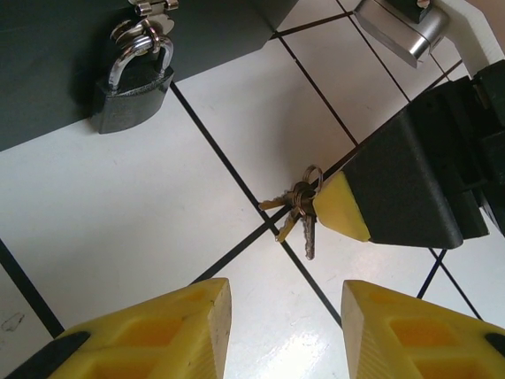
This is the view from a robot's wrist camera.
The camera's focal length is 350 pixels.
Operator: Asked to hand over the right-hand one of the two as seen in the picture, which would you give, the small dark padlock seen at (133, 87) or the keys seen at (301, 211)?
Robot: The keys
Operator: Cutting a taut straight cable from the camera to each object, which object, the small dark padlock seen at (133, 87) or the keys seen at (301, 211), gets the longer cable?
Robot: The keys
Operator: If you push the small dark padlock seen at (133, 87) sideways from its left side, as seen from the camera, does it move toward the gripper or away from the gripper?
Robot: Toward the gripper
